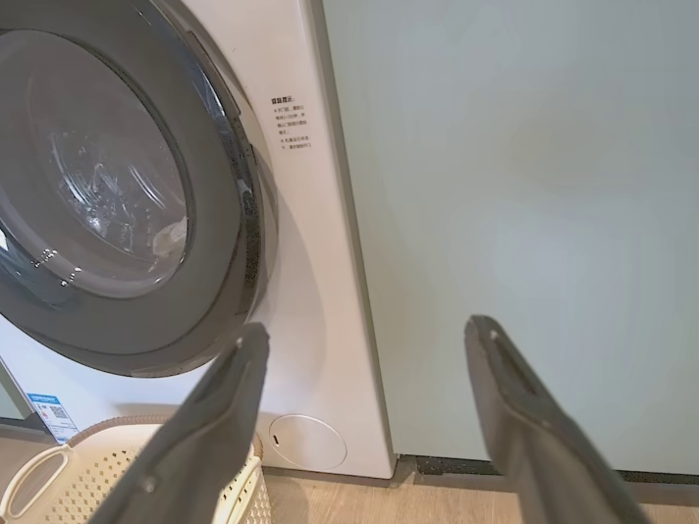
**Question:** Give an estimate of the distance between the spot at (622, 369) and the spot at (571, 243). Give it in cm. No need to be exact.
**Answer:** 16 centimeters

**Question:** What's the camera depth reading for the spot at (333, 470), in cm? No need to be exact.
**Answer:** 67 centimeters

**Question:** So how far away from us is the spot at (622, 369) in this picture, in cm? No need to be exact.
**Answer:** 47 centimeters

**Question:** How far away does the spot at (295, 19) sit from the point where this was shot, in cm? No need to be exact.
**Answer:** 39 centimeters

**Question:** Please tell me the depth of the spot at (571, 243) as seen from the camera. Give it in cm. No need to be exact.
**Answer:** 42 centimeters

